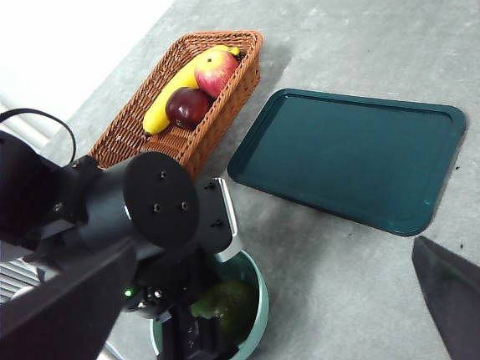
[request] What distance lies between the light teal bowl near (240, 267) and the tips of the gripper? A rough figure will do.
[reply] 27 cm
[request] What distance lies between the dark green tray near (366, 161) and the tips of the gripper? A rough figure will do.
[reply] 33 cm
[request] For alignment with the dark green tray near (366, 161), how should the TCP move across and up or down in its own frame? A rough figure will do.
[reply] 11 cm right / 9 cm down
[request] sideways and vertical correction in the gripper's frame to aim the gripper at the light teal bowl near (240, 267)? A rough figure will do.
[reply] 3 cm left / 17 cm down
